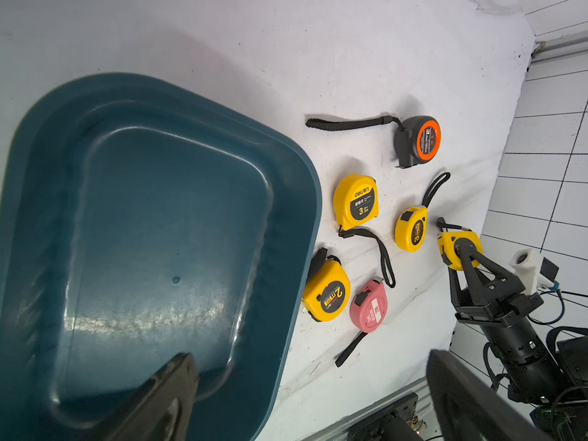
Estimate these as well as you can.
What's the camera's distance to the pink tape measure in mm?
339 millimetres
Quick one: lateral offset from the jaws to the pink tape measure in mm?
Right by 92 millimetres
